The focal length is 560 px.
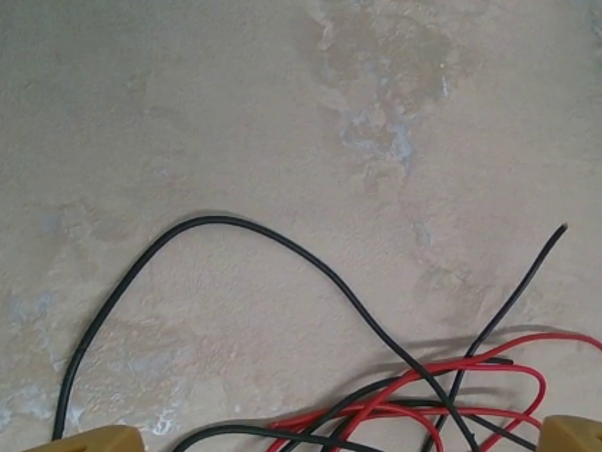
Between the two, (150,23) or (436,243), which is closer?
(150,23)

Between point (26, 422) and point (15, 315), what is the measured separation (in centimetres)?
3.7

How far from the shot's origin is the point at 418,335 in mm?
265

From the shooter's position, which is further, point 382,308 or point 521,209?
point 521,209

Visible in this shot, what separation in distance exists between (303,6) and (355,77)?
39mm

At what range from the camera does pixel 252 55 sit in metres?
0.240

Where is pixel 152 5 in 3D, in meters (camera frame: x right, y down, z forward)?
(-0.058, -0.087, 0.224)

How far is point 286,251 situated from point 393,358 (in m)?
0.074

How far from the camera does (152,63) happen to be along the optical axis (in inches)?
8.74

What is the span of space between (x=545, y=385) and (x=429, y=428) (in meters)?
0.069

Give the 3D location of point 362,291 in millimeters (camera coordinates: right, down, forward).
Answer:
(28, 30, 254)

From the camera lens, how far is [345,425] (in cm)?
23.6

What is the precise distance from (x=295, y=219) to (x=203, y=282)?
0.158ft

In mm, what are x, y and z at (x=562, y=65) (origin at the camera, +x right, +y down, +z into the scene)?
(157, -96, 326)

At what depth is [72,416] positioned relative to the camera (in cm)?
19.8

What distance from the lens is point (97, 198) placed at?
0.685 ft

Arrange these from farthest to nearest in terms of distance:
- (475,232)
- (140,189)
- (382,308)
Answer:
(475,232)
(382,308)
(140,189)

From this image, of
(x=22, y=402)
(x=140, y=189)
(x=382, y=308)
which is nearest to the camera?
(x=22, y=402)

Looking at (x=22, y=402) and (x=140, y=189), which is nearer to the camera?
(x=22, y=402)

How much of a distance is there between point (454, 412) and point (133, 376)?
0.142m

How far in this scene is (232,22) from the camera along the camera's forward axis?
23.8cm

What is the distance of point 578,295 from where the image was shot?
12.45 inches

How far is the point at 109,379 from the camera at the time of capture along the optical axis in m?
0.205
